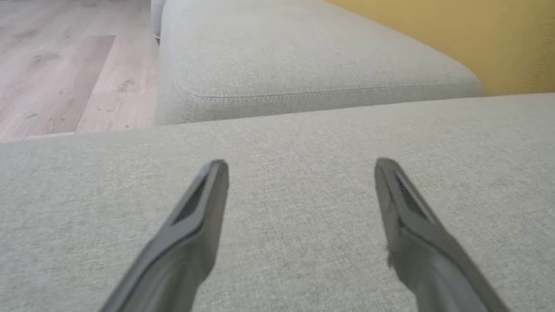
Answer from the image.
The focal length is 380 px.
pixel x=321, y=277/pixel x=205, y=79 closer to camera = Pixel x=321, y=277
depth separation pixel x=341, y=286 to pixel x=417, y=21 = 68.3 centimeters
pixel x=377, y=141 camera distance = 30.3 centimeters
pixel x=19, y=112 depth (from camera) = 117.0 centimeters
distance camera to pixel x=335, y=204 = 22.6 centimeters
